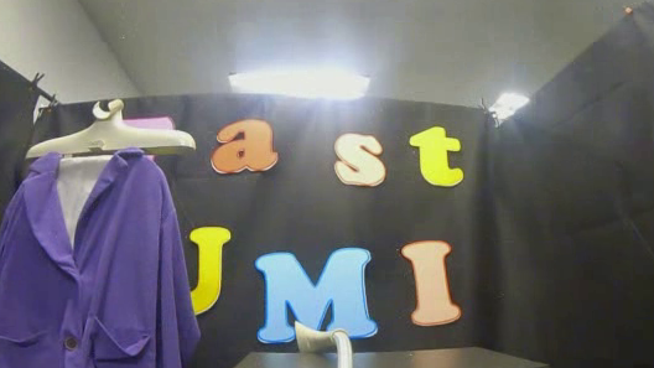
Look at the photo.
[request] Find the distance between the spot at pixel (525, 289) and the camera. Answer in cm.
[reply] The spot at pixel (525, 289) sits about 103.2 cm away.
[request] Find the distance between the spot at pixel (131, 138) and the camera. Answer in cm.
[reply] The spot at pixel (131, 138) sits about 74.0 cm away.
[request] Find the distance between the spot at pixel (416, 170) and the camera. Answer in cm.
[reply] The spot at pixel (416, 170) sits about 134.6 cm away.
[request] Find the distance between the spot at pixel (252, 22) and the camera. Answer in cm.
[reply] The spot at pixel (252, 22) sits about 297.7 cm away.
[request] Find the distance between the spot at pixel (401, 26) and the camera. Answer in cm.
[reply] The spot at pixel (401, 26) sits about 290.7 cm away.
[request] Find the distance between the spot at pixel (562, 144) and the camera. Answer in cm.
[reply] The spot at pixel (562, 144) sits about 99.8 cm away.
